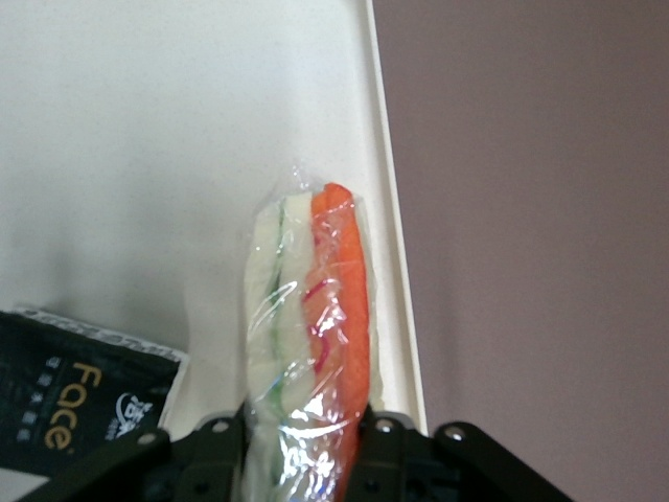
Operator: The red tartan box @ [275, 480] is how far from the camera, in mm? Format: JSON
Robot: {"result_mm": null}
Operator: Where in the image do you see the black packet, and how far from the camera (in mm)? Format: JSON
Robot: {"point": [74, 410], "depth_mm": 152}
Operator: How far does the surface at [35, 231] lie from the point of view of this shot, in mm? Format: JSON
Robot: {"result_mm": 178}
